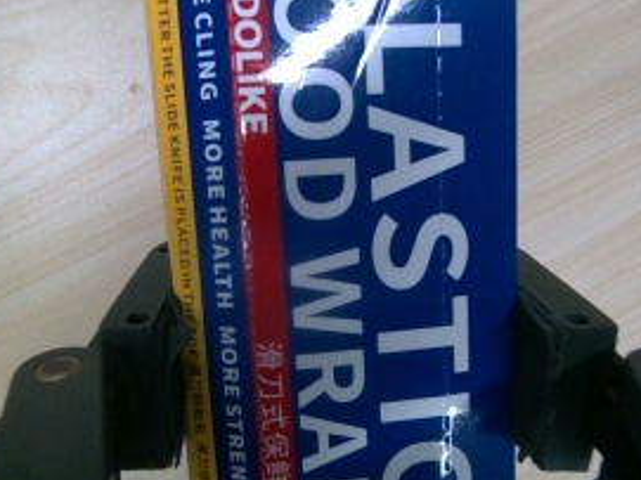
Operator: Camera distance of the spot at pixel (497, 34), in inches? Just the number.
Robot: 2.7
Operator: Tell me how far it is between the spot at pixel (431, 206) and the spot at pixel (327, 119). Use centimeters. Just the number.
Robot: 1.8
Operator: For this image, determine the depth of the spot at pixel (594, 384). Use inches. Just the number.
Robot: 2.8
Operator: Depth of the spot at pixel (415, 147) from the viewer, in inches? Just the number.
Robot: 2.7
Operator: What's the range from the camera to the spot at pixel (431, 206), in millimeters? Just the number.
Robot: 70
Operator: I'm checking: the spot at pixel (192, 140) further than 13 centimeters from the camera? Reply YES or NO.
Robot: NO
